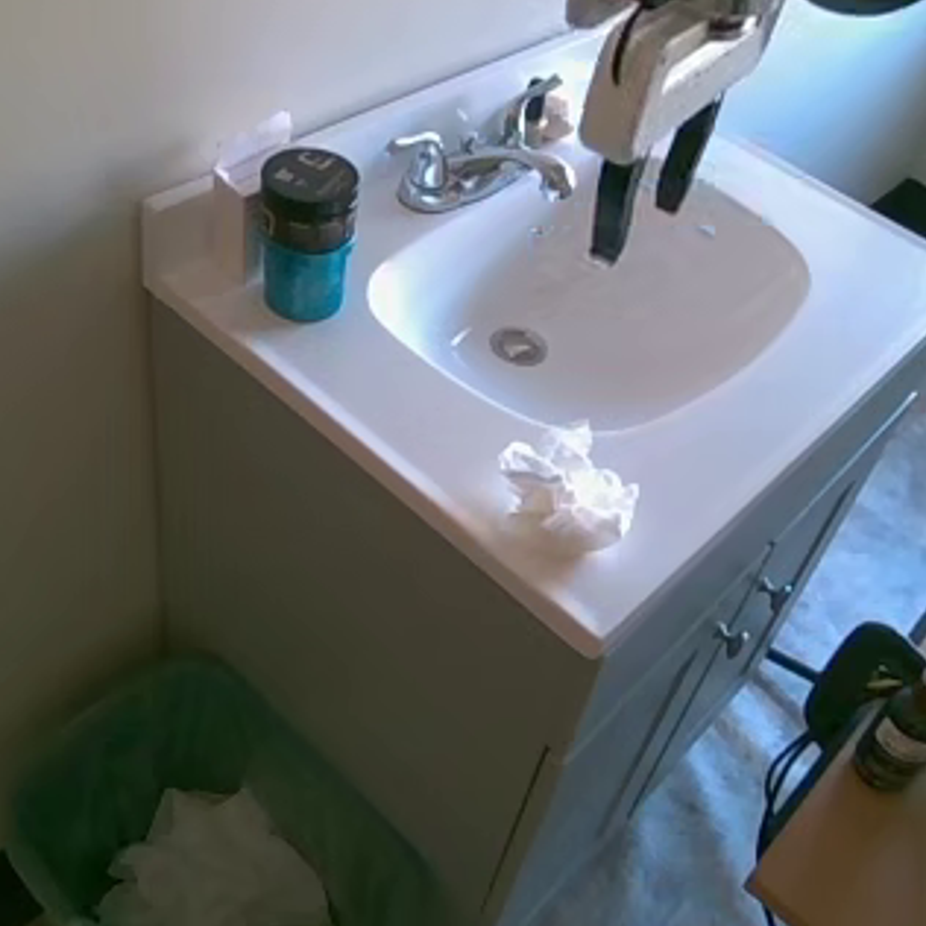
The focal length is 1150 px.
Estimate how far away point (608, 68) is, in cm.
65.7
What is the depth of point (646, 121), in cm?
67.4
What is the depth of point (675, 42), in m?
0.65
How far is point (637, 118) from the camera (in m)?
0.66
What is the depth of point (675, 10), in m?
0.67
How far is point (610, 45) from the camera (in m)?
0.65
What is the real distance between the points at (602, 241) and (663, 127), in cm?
10.1
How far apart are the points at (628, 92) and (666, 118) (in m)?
0.06
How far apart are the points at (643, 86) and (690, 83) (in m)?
0.07
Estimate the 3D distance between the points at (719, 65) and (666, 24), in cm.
9.0
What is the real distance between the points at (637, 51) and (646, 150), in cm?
8.7
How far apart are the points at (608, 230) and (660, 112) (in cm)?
10.3
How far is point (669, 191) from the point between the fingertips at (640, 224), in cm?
4.0
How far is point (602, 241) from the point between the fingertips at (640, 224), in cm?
5.0
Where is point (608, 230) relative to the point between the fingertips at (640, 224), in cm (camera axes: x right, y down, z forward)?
-3.0, 0.9, -4.5
